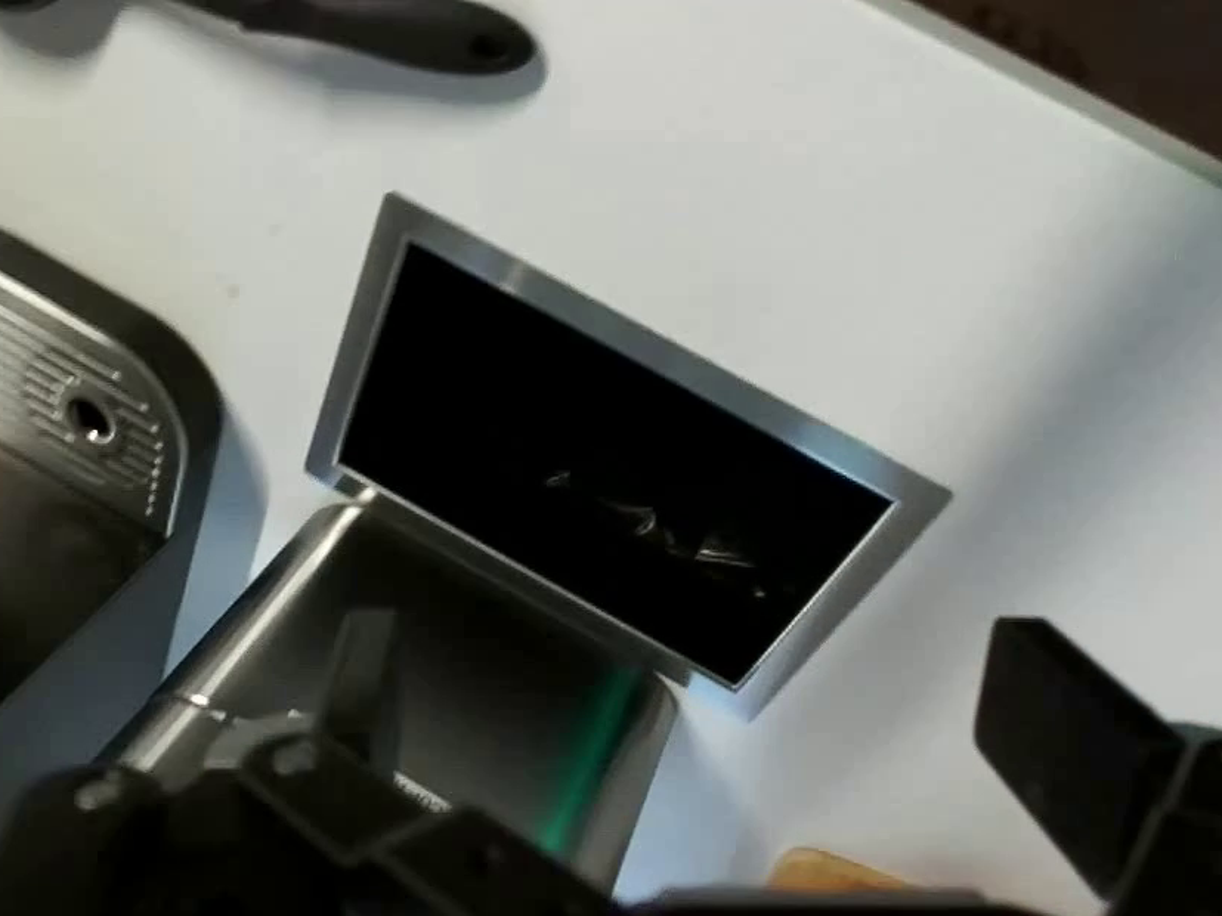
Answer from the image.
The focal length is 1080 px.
**If I'm looking through this camera, how far away is the lid at column 643, row 492?**
Around 54.1 centimeters.

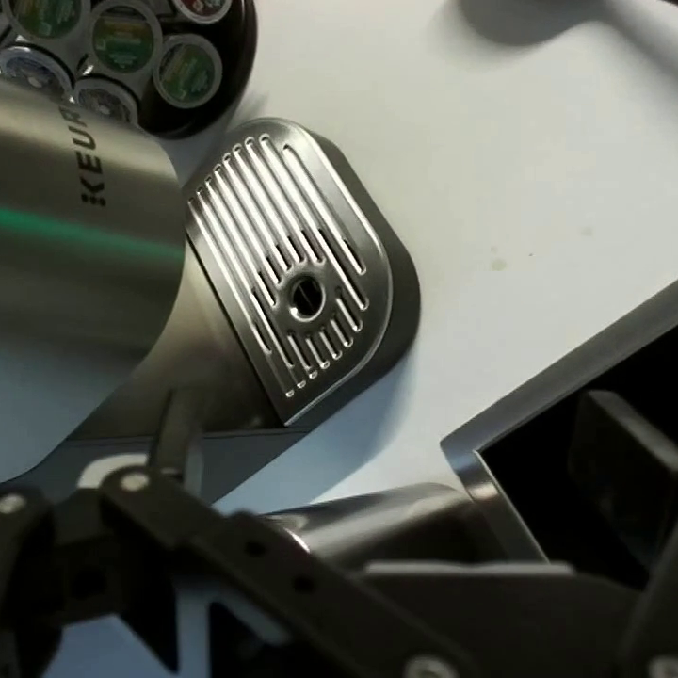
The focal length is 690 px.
**If I'm looking through this camera, how far away is the lid at column 188, row 72?**
Around 49.3 centimeters.

